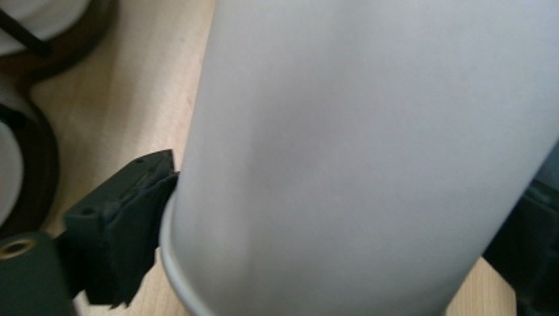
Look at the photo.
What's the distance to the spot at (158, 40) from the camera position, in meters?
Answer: about 0.164 meters
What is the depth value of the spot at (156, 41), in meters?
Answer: about 0.163 meters
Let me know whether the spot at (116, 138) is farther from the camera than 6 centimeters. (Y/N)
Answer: Y
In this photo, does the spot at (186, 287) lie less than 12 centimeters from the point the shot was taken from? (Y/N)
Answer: Y
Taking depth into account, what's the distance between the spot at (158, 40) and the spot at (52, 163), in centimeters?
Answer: about 8.6 centimeters
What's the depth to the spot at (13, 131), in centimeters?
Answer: about 12.9 centimeters
